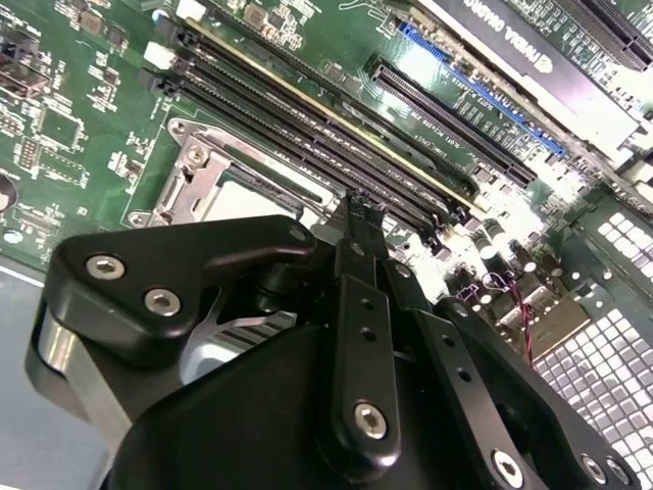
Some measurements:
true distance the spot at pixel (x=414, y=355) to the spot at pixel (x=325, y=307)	2.4cm
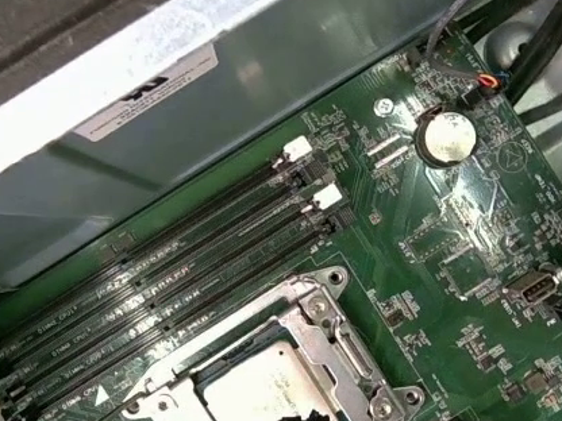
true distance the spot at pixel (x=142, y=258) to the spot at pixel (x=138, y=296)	1.5cm
